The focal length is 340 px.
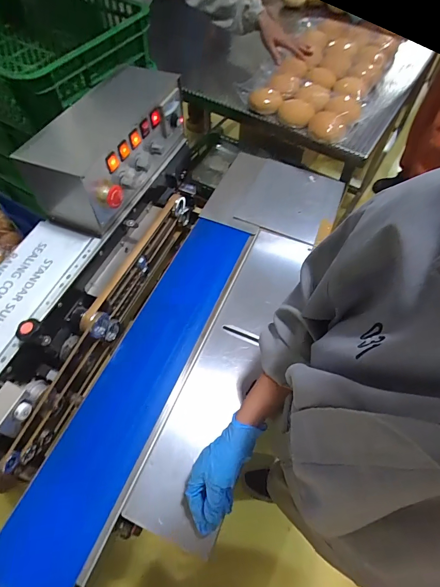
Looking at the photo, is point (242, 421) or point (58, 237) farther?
point (58, 237)

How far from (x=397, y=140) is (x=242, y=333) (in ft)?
5.313

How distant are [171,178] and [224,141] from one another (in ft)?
4.173

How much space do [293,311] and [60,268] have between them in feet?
1.355

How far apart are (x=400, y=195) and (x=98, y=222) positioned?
0.527 meters

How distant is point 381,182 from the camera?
1879 mm

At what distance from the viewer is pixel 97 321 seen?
0.617 meters

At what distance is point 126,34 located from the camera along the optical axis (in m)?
0.718

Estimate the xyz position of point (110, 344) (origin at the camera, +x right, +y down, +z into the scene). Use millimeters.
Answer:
(-216, 102, 681)

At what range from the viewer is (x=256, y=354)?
0.665 m

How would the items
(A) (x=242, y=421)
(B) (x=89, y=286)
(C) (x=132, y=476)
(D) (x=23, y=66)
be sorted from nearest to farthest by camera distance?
(A) (x=242, y=421) < (C) (x=132, y=476) < (B) (x=89, y=286) < (D) (x=23, y=66)

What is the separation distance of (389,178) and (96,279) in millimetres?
1839

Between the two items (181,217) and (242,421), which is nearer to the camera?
(242,421)

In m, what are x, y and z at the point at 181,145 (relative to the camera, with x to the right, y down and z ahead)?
(-0.088, -0.338, 0.789)

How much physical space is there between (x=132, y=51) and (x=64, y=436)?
858 millimetres

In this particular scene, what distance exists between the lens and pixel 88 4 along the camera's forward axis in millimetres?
1062

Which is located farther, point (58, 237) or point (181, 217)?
point (181, 217)

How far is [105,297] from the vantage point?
63.1 cm

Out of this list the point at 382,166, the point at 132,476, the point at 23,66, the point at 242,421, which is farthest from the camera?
the point at 382,166

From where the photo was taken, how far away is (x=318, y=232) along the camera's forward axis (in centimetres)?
82.0

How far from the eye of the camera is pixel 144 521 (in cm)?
53.1

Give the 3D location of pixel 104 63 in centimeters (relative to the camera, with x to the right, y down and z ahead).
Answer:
(-26.3, -52.4, 78.5)

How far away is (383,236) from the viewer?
0.864 ft
